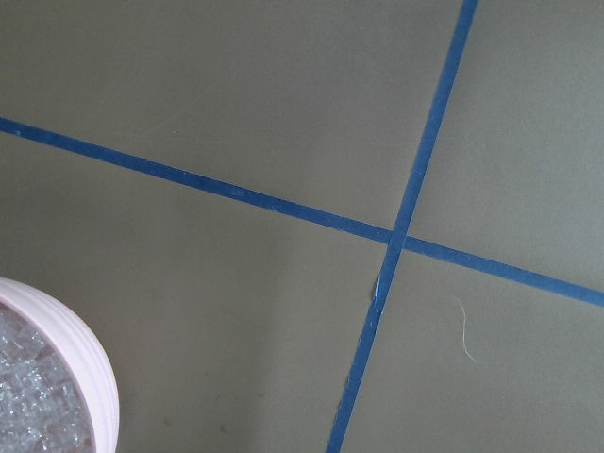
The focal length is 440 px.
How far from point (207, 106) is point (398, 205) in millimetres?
156

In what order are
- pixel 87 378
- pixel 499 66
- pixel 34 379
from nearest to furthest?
pixel 87 378, pixel 34 379, pixel 499 66

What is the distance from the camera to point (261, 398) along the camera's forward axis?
323mm

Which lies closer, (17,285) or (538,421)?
(17,285)

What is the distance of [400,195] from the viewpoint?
0.31 metres

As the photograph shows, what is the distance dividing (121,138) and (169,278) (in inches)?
4.27

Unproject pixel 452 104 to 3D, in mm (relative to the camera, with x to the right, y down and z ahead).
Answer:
(106, -86, 310)

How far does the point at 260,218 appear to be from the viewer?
12.50 inches

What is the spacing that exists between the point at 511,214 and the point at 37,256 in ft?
1.14

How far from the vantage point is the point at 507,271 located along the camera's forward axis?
1.031 feet

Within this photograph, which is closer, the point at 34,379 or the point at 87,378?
the point at 87,378

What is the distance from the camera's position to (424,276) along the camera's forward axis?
316mm

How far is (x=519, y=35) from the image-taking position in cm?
30.7

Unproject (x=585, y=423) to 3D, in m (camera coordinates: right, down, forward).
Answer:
(0.207, 0.145, 0.318)

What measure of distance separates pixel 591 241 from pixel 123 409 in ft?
1.19

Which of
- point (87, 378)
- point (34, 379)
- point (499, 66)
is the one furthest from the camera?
point (499, 66)

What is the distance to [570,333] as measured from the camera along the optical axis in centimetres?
31.5

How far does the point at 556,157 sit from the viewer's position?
0.31 metres

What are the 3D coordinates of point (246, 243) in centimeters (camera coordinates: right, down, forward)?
(-4.1, 1.3, 31.9)

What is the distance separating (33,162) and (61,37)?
9.4cm

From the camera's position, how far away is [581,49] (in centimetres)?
30.6

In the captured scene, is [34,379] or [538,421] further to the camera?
[538,421]

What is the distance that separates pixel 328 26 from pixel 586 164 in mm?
208
